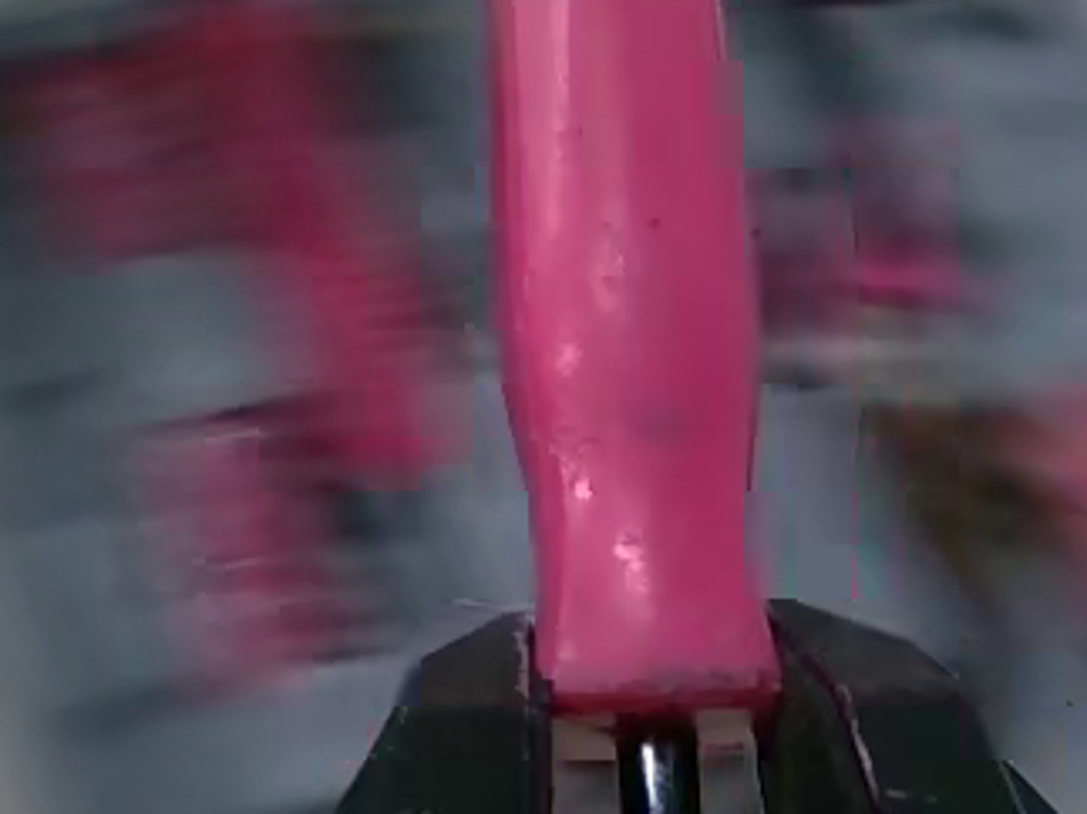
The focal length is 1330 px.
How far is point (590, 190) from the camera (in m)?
0.098
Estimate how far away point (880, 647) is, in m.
0.086
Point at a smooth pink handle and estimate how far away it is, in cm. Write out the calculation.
Location: (630, 307)
Edge pixels: (498, 248), (750, 234)
Size in the image = sqrt((750 - 498)**2 + (248 - 234)**2) = 252 px
True size ~ 1.9 cm
Distance = focal length * true size / size in the image = 1330 * 1.9 / 252 = 10.0 cm
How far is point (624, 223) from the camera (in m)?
0.097
